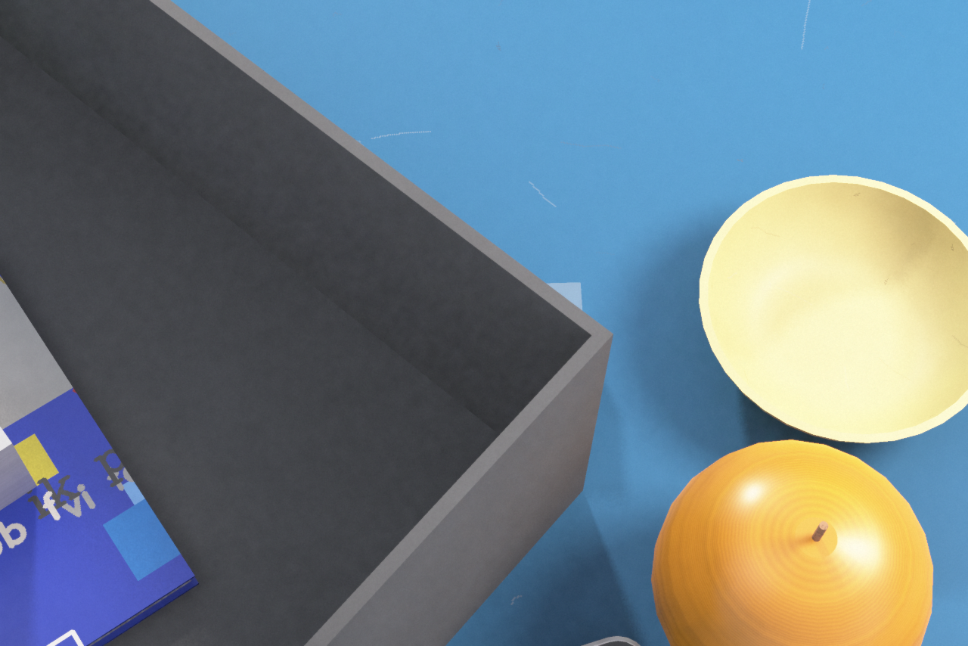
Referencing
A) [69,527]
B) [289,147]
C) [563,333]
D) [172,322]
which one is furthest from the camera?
[172,322]

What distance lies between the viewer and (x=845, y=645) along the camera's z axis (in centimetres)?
43.0

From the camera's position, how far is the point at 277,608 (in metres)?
0.499

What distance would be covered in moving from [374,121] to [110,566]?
0.197m

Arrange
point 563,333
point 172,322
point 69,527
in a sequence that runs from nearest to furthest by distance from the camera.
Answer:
point 563,333
point 69,527
point 172,322

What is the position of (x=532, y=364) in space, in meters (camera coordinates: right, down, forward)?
(0.014, 0.012, 0.460)

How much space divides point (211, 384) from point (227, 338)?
1.8cm

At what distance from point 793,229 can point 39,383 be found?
0.269m

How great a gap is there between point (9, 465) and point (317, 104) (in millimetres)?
190

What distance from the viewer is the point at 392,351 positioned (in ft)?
1.775

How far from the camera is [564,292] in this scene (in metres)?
0.524

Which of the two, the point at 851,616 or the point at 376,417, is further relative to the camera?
the point at 376,417

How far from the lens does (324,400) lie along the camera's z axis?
0.532 metres

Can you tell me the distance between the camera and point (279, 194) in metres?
0.507

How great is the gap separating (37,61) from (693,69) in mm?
253

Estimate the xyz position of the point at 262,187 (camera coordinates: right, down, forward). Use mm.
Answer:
(-74, -45, 513)

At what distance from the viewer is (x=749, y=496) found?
0.445 m

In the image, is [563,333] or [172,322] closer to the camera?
[563,333]

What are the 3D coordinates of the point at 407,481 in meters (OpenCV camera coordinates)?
(-0.026, 0.053, 0.519)

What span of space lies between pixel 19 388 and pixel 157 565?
8.2 cm

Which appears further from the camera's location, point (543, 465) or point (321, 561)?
point (321, 561)

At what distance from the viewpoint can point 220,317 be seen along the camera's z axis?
54.6 centimetres

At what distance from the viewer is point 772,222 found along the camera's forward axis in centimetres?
54.9
